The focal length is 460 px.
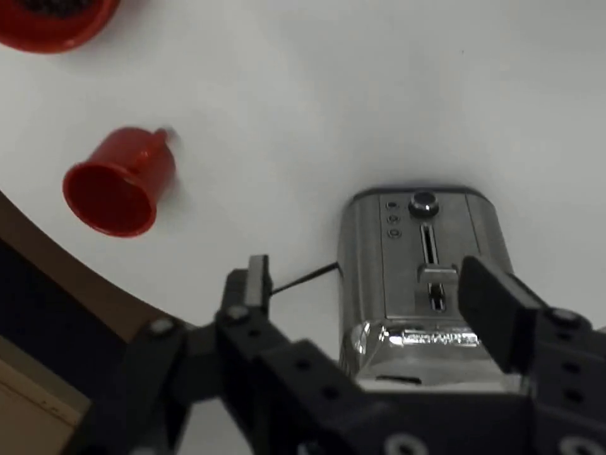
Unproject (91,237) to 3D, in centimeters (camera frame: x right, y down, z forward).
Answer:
(-27.3, 1.3, 58.3)

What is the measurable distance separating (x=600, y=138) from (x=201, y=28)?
36.4 cm

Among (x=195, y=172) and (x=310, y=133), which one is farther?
(x=195, y=172)

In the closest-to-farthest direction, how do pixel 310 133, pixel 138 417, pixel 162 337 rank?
pixel 138 417, pixel 162 337, pixel 310 133

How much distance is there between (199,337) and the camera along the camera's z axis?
4.63 inches

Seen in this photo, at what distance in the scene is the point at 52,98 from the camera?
45.9 centimetres

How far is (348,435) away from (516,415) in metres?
0.04

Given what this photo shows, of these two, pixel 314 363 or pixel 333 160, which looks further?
pixel 333 160

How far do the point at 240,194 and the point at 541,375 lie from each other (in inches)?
17.23

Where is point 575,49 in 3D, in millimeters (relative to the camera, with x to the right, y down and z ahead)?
(215, -141, 380)

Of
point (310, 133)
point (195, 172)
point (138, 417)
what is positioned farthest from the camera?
point (195, 172)

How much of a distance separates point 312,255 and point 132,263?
0.798ft

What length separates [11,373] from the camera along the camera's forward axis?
0.81 m

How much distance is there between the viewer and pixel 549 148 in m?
0.44

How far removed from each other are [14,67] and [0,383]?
0.66 m

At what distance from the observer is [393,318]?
375mm

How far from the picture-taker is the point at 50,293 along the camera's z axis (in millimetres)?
907

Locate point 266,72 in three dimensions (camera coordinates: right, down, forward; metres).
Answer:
(-0.034, -0.140, 0.418)

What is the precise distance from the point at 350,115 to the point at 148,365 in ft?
1.22

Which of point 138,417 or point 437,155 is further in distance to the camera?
point 437,155

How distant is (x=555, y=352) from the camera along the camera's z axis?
101mm

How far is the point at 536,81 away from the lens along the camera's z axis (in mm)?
399

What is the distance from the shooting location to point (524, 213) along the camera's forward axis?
1.587 ft
